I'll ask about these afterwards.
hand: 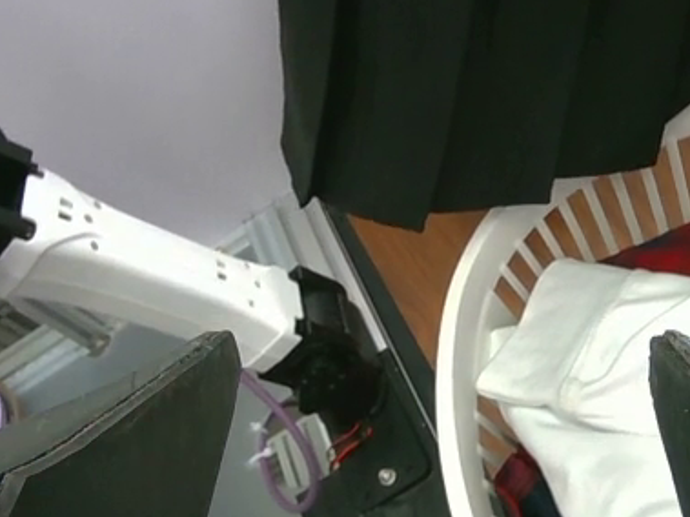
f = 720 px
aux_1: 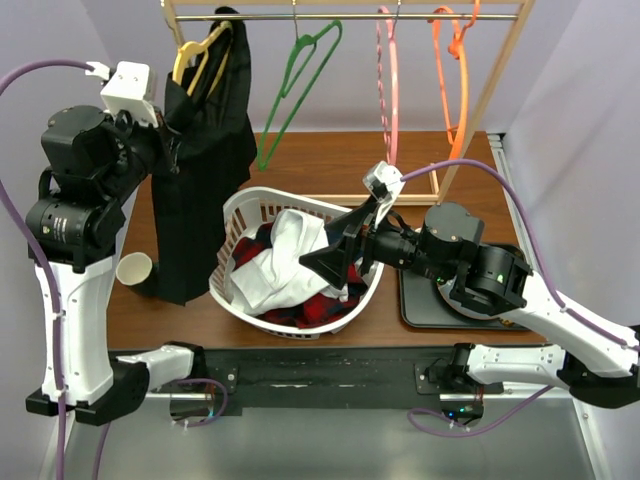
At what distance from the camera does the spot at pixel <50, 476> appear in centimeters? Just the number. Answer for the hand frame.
8.5
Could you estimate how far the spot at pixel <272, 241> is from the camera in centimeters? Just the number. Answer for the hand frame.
81.6
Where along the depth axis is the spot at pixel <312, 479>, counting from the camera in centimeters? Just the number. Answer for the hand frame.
61.7
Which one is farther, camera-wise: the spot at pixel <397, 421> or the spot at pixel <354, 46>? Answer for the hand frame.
spot at pixel <397, 421>
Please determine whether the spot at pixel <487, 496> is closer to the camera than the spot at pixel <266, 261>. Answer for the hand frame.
yes
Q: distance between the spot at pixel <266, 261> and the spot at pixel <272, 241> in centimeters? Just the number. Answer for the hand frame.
2.6
